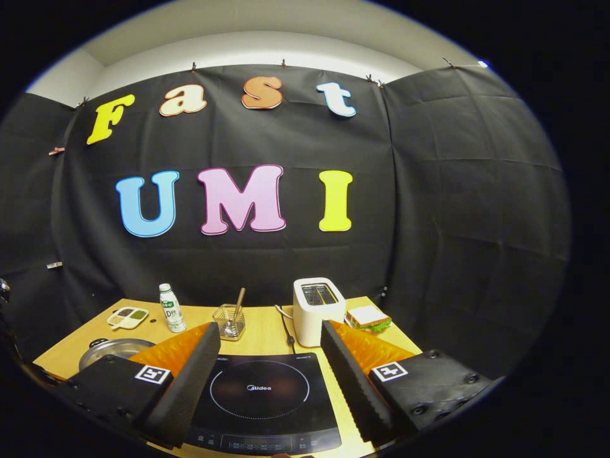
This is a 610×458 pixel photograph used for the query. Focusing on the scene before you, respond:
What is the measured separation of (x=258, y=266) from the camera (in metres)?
0.893

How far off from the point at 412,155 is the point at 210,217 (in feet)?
3.478

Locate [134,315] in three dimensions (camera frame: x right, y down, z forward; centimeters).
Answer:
(-65.8, 39.8, 52.3)

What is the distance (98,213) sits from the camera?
1.923 feet

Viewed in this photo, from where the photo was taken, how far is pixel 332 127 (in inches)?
35.52

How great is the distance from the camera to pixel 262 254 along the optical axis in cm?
88.9

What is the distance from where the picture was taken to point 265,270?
0.901 meters

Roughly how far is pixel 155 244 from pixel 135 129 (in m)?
0.672

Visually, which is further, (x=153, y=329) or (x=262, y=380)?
(x=153, y=329)

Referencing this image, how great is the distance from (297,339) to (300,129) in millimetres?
968

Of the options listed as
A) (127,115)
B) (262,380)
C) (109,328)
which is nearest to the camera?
(262,380)

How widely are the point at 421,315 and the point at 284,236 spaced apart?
838 millimetres

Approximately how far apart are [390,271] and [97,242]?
1550mm

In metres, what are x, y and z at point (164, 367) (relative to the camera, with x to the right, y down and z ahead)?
(-0.064, 0.078, 0.058)

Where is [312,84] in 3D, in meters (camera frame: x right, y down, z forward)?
(0.090, -0.907, 0.868)

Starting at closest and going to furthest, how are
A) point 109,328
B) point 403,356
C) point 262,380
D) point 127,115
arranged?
point 403,356 < point 262,380 < point 109,328 < point 127,115

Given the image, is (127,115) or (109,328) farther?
(127,115)

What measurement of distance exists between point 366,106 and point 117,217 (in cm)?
149.7

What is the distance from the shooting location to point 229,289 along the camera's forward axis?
2.869ft

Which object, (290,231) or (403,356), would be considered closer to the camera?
(403,356)

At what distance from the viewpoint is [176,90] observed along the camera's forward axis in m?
0.645

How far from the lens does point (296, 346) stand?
1.667 feet

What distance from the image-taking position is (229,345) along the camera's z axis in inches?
19.59
